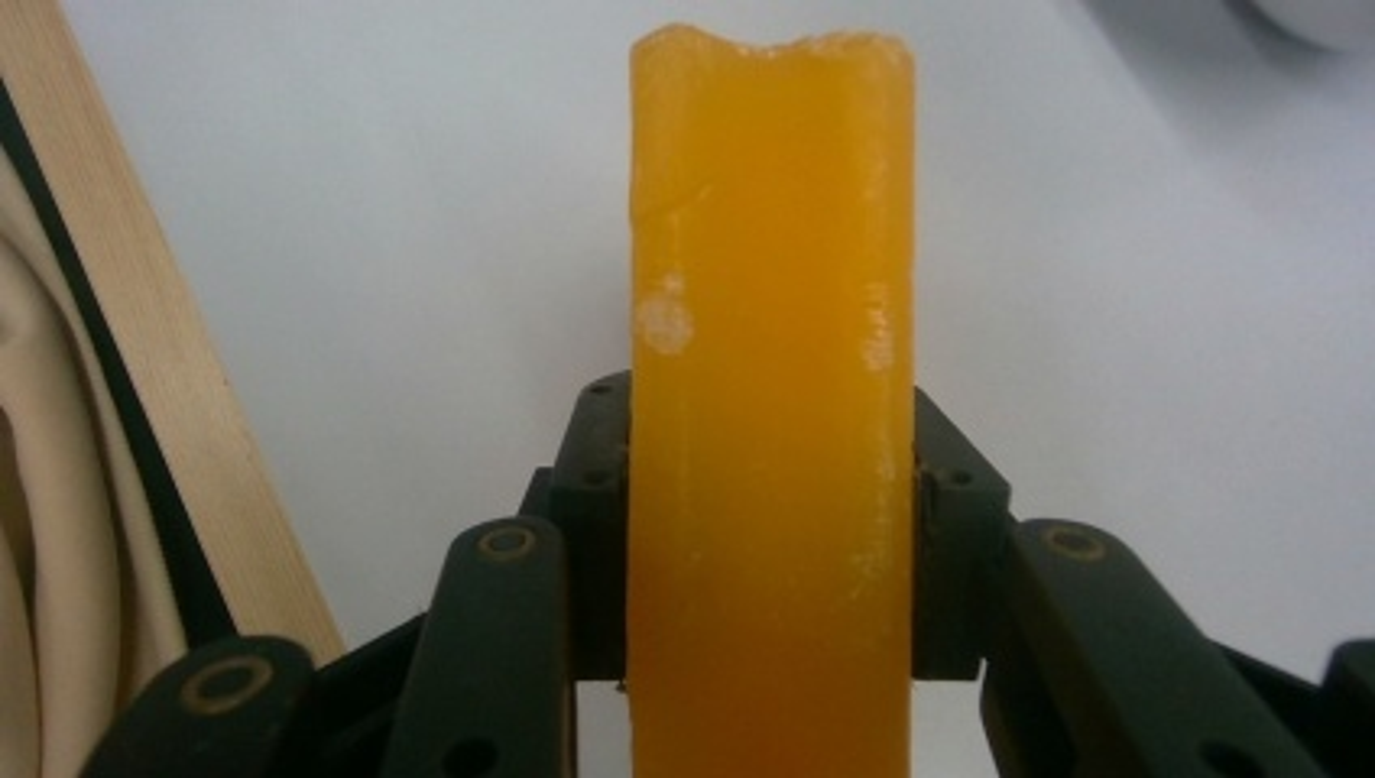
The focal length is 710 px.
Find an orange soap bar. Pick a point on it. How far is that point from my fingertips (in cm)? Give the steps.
Where the fingertips would meet: pixel (742, 429), depth ~ 11.2 cm
Orange soap bar: pixel (770, 176), depth ~ 7.4 cm
Forward = object depth - fingertip depth = 7.4 - 11.2 = -3.8 cm
Right of the fingertips ~ 0.0 cm
Down from the fingertips ~ -2.9 cm
Distance = sqrt(forward**2 + right**2 + down**2) = sqrt((-3.8)**2 + 0.0**2 + (-2.9)**2) = 4.8 cm
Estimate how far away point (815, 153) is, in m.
0.074
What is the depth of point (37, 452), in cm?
20.3
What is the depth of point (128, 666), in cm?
21.4
